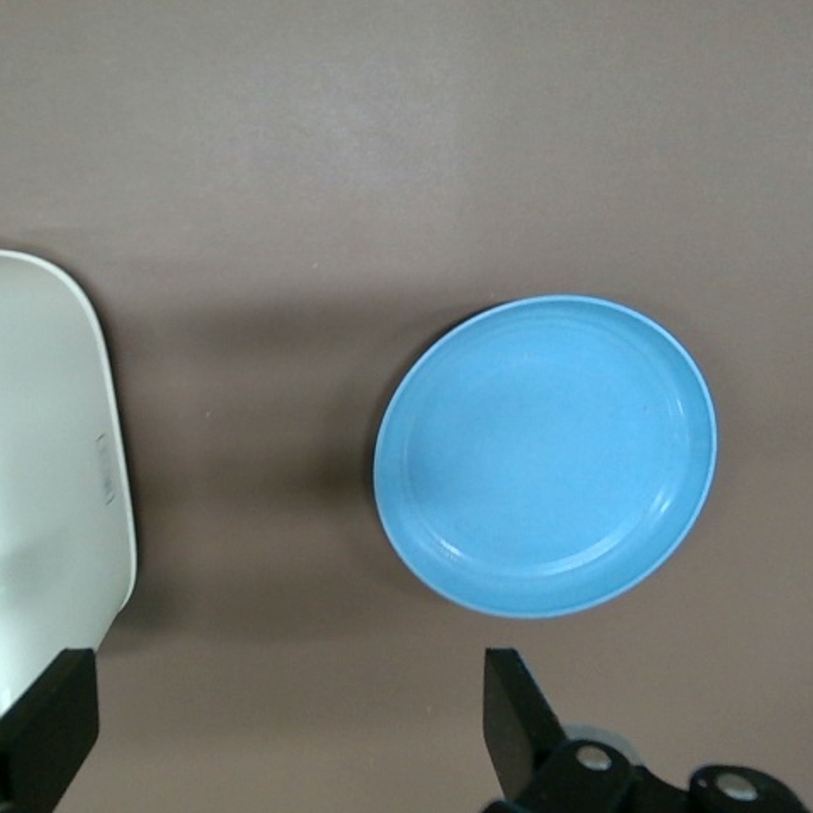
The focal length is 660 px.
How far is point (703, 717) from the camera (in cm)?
46.0
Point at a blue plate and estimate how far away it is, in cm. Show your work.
Position in the image: (544, 456)
Opposite edges: (375, 456), (715, 456)
Apparent size = 715 - 375 = 340 px
Real size ~ 19.7 cm
Distance = focal length * real size / apparent size = 660 * 19.7 / 340 = 38.2 cm
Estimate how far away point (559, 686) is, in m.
0.451
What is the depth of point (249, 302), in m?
0.372
